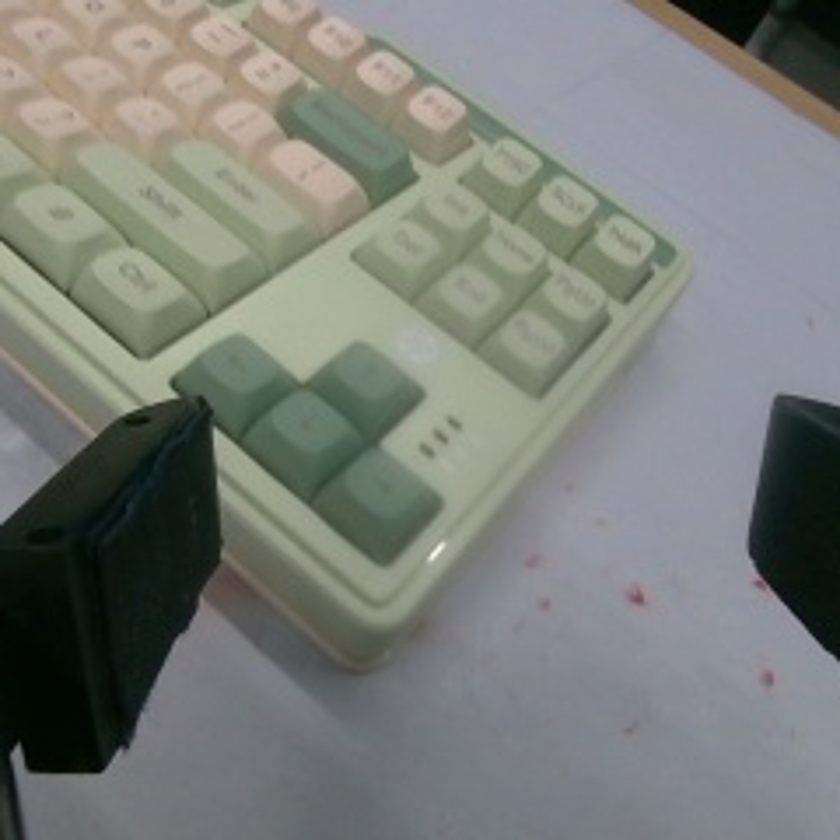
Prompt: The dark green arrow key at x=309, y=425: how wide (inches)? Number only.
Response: 0.7

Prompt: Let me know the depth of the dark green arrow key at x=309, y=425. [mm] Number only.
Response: 148

